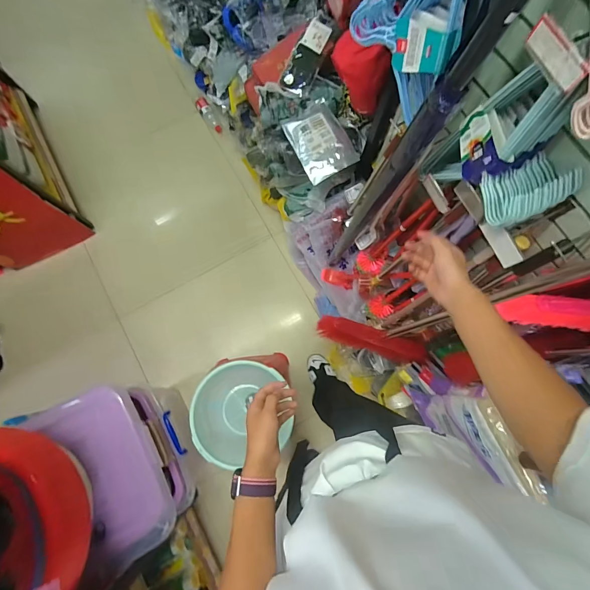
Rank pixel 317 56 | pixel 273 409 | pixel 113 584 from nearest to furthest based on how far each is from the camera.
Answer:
pixel 273 409, pixel 113 584, pixel 317 56

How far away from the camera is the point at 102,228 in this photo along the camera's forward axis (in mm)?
1610

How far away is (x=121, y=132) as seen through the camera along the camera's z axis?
221.4 cm

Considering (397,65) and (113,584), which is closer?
(397,65)

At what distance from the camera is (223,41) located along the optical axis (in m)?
1.272

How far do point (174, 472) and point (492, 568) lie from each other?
3.404 feet

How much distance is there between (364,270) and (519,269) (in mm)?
565

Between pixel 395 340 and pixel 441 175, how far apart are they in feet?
1.764

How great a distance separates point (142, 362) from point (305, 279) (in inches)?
32.64

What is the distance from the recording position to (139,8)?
1933 millimetres

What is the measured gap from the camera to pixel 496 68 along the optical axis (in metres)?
0.627

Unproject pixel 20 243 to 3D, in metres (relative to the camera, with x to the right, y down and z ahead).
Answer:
(-1.183, -0.222, 1.413)

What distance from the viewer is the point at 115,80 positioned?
2092 mm

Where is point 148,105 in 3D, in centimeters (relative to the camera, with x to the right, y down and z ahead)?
(-98.4, -127.5, 220.3)

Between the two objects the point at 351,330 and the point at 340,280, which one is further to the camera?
the point at 340,280

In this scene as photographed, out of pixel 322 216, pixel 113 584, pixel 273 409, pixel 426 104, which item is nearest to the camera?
pixel 273 409

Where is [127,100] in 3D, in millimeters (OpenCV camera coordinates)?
(-1106, -1284, 2157)

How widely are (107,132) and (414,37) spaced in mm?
2244

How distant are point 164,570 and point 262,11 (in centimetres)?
195.6

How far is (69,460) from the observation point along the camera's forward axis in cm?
75.4

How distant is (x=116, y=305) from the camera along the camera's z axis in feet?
5.138

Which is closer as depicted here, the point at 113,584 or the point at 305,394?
the point at 113,584

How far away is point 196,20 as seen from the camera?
1.323m
